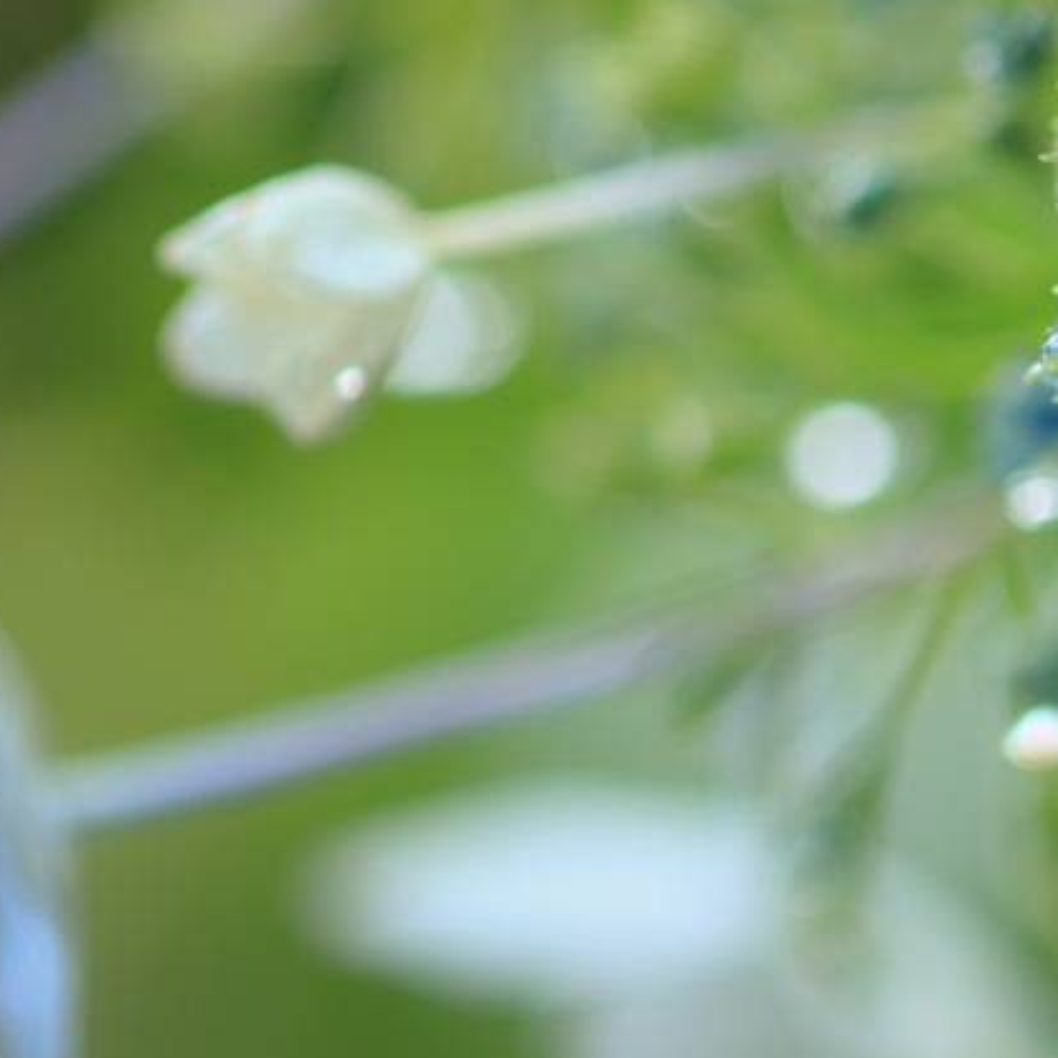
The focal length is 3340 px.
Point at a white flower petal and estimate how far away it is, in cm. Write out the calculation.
Location: (546, 891)
Edge pixels: (313, 904), (759, 881)
Span in the image = √((759 - 313)² + (904 - 881)²) = 447 px
Real span ≈ 1.8 cm
Depth = focal length · real span / span in the image = 3340 · 1.8 / 447 = 13.4 cm
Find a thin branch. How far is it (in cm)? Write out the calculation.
Location: (485, 688)
Edge pixels: (49, 813), (983, 539)
Span in the image = √((983 - 49)² + (813 - 539)²) = 973 px
Real span ≈ 3.2 cm
Depth = focal length · real span / span in the image = 3340 · 3.2 / 973 = 11.0 cm
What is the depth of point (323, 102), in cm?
15.6
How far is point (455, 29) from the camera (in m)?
0.15
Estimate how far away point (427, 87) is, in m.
0.15
